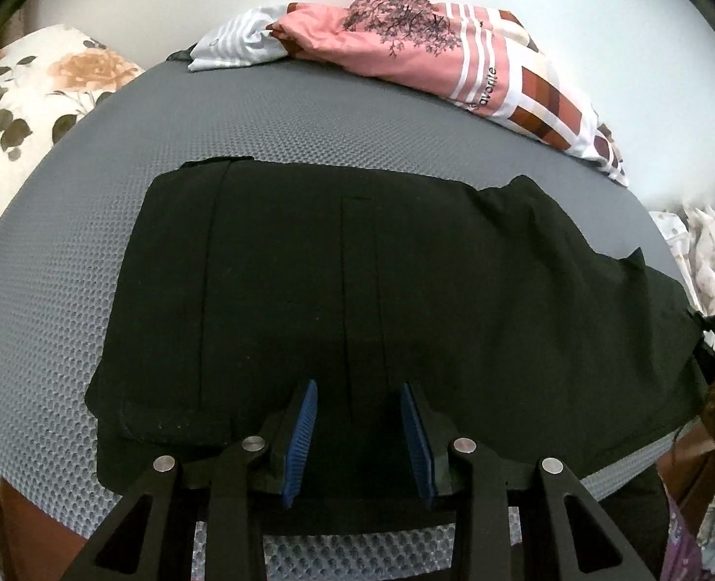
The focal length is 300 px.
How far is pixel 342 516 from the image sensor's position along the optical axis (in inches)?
3.77

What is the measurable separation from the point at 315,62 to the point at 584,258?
0.459 m

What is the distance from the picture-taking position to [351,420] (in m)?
0.114

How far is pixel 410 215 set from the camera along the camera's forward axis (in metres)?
0.172

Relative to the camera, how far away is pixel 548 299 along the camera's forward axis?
0.555 ft

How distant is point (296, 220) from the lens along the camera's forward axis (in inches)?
6.14

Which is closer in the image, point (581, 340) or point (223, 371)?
point (223, 371)

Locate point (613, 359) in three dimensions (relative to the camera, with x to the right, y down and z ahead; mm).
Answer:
(187, 47, 157)

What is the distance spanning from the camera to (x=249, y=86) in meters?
0.294

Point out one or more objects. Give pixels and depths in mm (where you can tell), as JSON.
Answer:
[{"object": "black pants", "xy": [404, 281], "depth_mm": 151}, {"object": "floral pillow", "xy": [27, 105]}, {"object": "grey mesh mat", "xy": [306, 125]}, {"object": "pink patterned cloth", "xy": [429, 41]}]

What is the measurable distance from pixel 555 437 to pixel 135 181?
0.334 meters

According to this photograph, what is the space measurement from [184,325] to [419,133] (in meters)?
0.297

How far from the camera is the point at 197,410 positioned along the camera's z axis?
0.102 metres

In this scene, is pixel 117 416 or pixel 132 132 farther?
pixel 132 132

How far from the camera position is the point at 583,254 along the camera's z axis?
19.4 centimetres

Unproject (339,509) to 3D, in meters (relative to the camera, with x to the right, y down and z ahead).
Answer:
(-0.007, 0.087, 0.097)

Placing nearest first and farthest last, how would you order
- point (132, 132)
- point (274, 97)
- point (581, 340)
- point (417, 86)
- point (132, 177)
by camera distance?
point (581, 340) → point (132, 177) → point (132, 132) → point (274, 97) → point (417, 86)

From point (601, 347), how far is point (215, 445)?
0.238m
